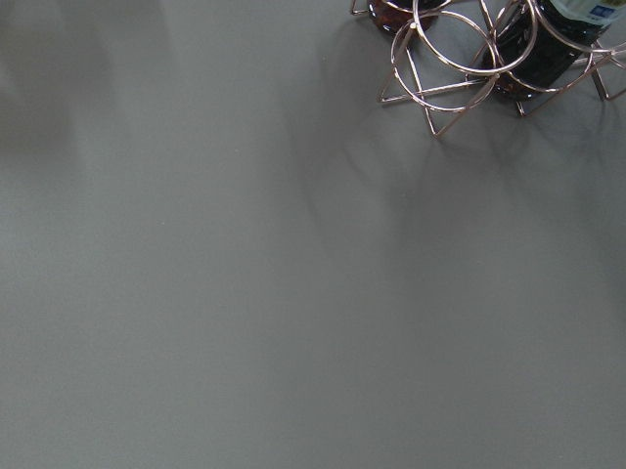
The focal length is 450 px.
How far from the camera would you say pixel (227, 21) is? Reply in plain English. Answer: Along the camera's viewing axis, pixel (227, 21) is 0.417 meters out.
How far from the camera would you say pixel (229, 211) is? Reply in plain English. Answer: Along the camera's viewing axis, pixel (229, 211) is 0.387 meters out.
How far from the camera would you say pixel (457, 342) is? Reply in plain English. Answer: Along the camera's viewing axis, pixel (457, 342) is 0.386 meters out.
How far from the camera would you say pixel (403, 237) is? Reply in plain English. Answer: Along the camera's viewing axis, pixel (403, 237) is 0.398 meters out.
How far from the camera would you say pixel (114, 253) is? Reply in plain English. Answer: Along the camera's viewing axis, pixel (114, 253) is 0.372 meters out.
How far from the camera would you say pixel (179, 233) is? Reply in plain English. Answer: Along the camera's viewing axis, pixel (179, 233) is 0.380 meters out.
